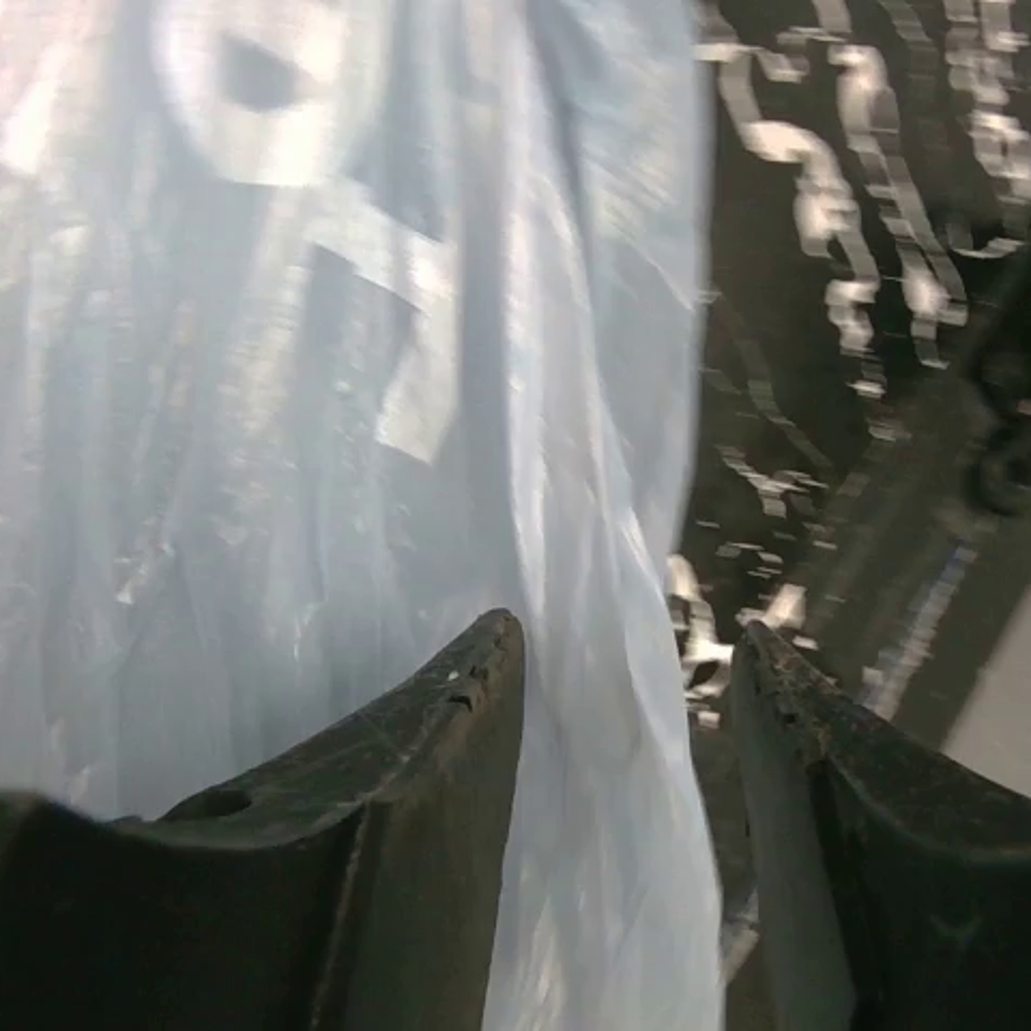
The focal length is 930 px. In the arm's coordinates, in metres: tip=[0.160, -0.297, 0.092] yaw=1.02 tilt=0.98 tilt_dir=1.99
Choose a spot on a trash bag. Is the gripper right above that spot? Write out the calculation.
Trash bag: at (222, 310)
Spot straight below the gripper: (404, 571)
Gap right in the image: about -0.036 m
Gap up in the image: about 0.055 m
Image right, in the arm's axes = (cos(yaw), sin(yaw)) = (cos(1.02), sin(1.02)) = (0.523, 0.852)
Image up, in the arm's axes = (-sin(yaw), cos(yaw)) = (-0.852, 0.523)
Move = gap right * image right + gap up * image up = -0.036 * (0.523, 0.852) + 0.055 * (-0.852, 0.523) = (-0.066, -0.002) m
Target = tip + move = (0.160, -0.297) + (-0.066, -0.002) = (0.094, -0.299) m
Length of the move = sqrt((-0.066)^2 + (-0.002)^2) = 0.066 m
Lined up (within 0.02 m)? 0.066 >= 0.02, so no
